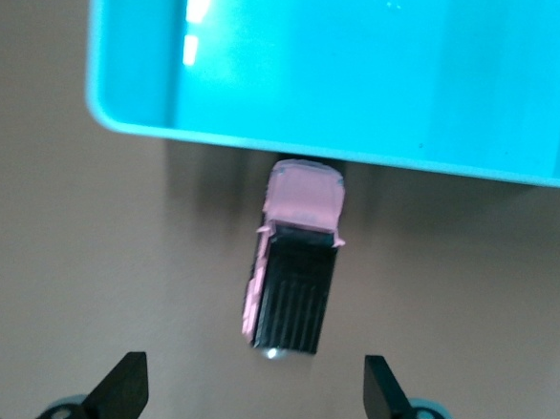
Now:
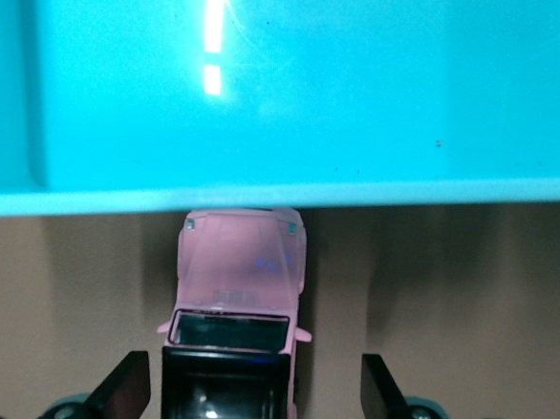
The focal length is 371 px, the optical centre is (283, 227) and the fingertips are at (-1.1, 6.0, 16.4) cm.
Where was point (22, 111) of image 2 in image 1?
[167, 75]
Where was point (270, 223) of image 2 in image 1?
[327, 177]
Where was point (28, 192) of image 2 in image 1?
[165, 129]
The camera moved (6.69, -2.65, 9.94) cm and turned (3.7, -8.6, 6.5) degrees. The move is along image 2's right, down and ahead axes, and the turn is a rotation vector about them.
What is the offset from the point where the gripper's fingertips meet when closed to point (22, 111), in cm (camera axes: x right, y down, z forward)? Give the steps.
In image 1: (167, 75)
Lens distortion: small
With the camera's turn undone = (167, 75) rotated by (-3.7, 8.6, -6.5) degrees = (214, 117)
Disparity in x = 214 - 22 = 192 px
Pixels from centre = 214 - 283 = -69 px
Depth = (focal length * move right - pixels from centre * move ahead) / disparity = (371 * 6.69 - (-69) * 9.94) / 192 = (2481.99 - (-685.86)) / 192 = 3167.85 / 192 = 16.5 cm
Right of the camera: about -11.8 cm
Down from the camera: about -5.3 cm
From the fingertips = (right, down, depth) - fingertips = (-11.8, -5.3, 16.5) - (-1.1, 6.0, 16.4) = (-10.7, -11.3, 0.1) cm
Between the fingers? no
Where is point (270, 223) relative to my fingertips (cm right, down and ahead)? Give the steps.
In image 1: (327, 177)
Lens distortion: small
With the camera's turn undone = (327, 177) rotated by (-3.7, 8.6, -6.5) degrees = (380, 192)
Disparity in x = 380 - 270 = 110 px
Pixels from centre = 380 - 283 = 97 px
Depth = (focal length * move right - pixels from centre * move ahead) / disparity = (371 * 6.69 - 97 * 9.94) / 110 = (2481.99 - 964.18) / 110 = 1517.81 / 110 = 13.8 cm
Right of the camera = (x - centre x) * depth / focal length = (270 - 283) * 13.8 / 371 = -0.5 cm
Down from the camera = (y - centre y) * depth / focal length = (223 - 227) * 13.8 / 371 = -0.1 cm
From the fingertips = (right, down, depth) - fingertips = (-0.5, -0.1, 13.8) - (-1.1, 6.0, 16.4) = (0.6, -6.1, -2.6) cm
Between the fingers? no
